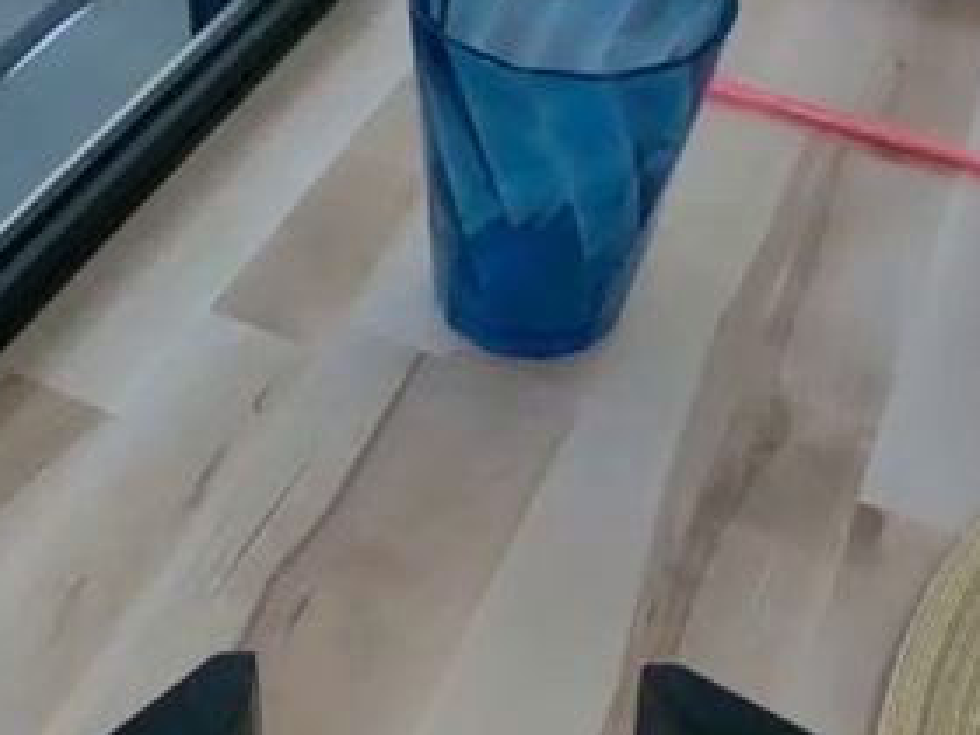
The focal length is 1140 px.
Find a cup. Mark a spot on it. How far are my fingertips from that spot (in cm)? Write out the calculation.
Where the fingertips would meet: at (465, 709), depth ≈ 11.0 cm
Cup: at (565, 127), depth ≈ 30.8 cm
Ahead = object depth - fingertip depth = 30.8 - 11.0 = 19.8 cm
Right of the fingertips ≈ 4.6 cm
Down from the fingertips ≈ -12.4 cm
Total distance = √(ahead² + right² + down²) = √(19.8² + 4.6² + (-12.4)²) = 23.8 cm
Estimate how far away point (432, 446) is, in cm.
35.9
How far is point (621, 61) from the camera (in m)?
0.347
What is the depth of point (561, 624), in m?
0.321
